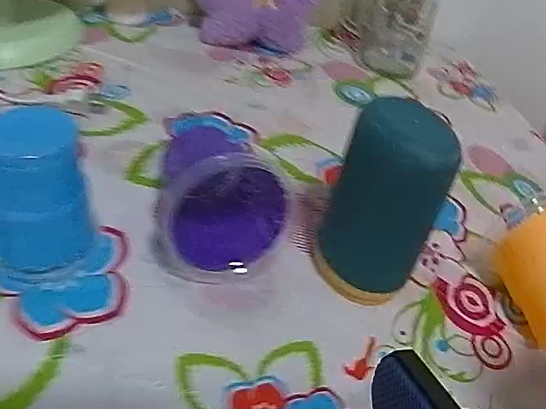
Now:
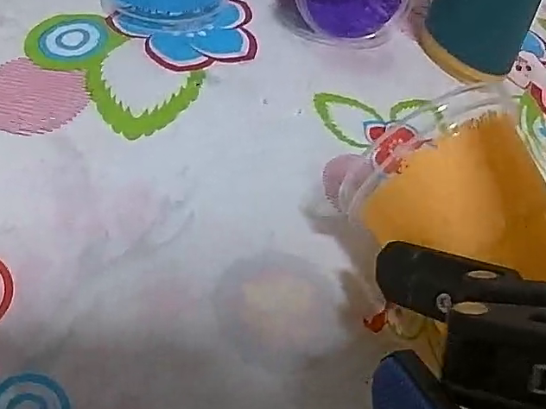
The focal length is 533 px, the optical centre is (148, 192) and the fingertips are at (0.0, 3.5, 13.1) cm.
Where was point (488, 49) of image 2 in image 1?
[379, 271]
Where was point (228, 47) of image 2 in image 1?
[96, 301]
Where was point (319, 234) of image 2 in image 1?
out of view
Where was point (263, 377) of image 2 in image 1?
out of view
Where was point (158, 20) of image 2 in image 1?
[28, 275]
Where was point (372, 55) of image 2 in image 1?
[252, 289]
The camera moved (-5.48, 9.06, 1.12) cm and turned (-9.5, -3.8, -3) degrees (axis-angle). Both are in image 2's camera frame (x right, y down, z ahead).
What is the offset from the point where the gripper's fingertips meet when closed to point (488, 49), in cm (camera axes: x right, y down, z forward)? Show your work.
In image 1: (379, 271)
Lens distortion: too large to triangulate
Depth by eye: about 25.9 cm
Right of the camera: about 20.0 cm
Down from the camera: about -8.4 cm
From the fingertips = (right, down, depth) - fingertips = (20.0, -8.4, 25.9) - (0.0, 3.5, 13.1) = (20.0, -11.9, 12.8) cm
Between the fingers? no
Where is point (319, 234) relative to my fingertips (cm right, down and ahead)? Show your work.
In image 1: out of view, so can't triangulate
Depth by eye: about 19.9 cm
Right of the camera: about 6.6 cm
Down from the camera: about 1.6 cm
From the fingertips = (right, down, depth) - fingertips = (6.6, 1.6, 19.9) - (0.0, 3.5, 13.1) = (6.6, -1.9, 6.8) cm
Between the fingers? no
